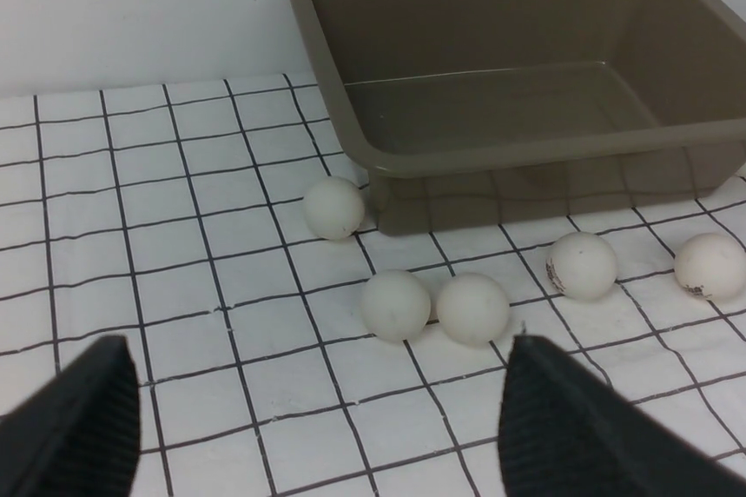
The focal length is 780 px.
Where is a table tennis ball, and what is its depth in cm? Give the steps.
Position in the image: (392, 298)
Opposite edges: (395, 270), (395, 341)
Size in pixels = 341 - 270 = 71 px
Actual size: about 4.0 cm
Distance from the camera = focal length * actual size / size in pixels = 780 * 4.0 / 71 = 43.9 cm
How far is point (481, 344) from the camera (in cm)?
44.6
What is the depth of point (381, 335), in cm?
44.4
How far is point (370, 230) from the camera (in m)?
0.52
